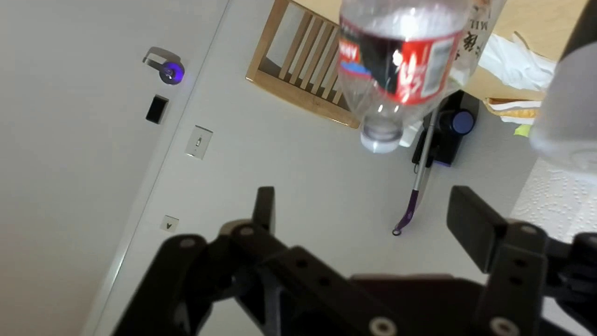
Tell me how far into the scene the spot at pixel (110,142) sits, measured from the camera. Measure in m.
1.376 meters
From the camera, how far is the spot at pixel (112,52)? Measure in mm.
1343 millimeters
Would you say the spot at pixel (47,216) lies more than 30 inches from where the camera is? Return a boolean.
true
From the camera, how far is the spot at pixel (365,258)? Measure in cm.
149.2 centimeters
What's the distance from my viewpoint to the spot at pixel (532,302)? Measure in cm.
7.8 centimeters
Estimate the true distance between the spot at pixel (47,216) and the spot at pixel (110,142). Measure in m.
0.386 meters
